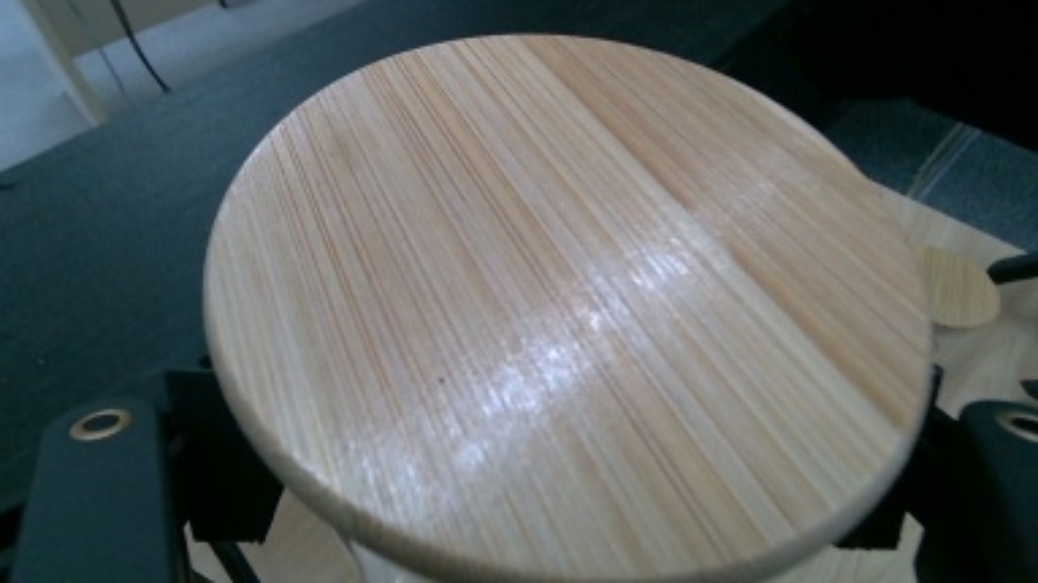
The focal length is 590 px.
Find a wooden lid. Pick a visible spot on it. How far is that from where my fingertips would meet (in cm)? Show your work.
Where the fingertips would meet: pixel (516, 291), depth ≈ 11.2 cm
Wooden lid: pixel (567, 299), depth ≈ 7.0 cm
Forward = object depth - fingertip depth = 7.0 - 11.2 = -4.2 cm
Right of the fingertips ≈ 0.2 cm
Down from the fingertips ≈ -0.2 cm
Distance = √(forward² + right² + down²) = √((-4.2)² + 0.2² + (-0.2)²) = 4.2 cm
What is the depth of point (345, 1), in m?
2.108
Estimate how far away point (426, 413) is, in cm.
6.1
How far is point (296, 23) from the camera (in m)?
2.025
